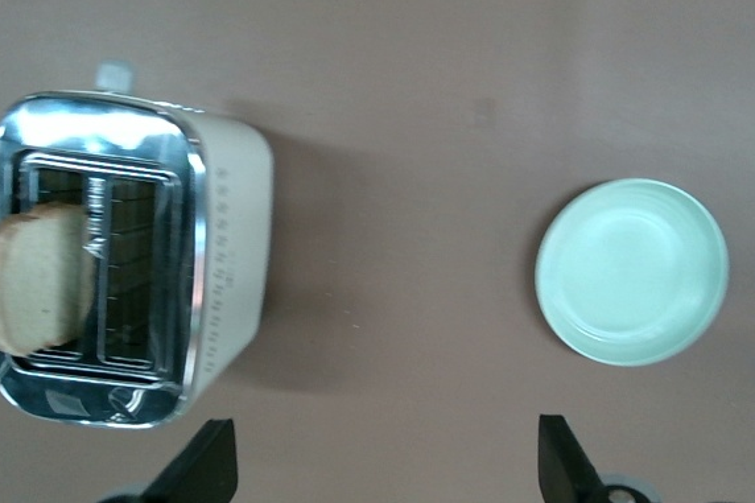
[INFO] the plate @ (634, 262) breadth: 20.3 cm
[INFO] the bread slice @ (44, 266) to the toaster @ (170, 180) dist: 10.5 cm
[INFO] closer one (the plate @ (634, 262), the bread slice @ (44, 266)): the bread slice
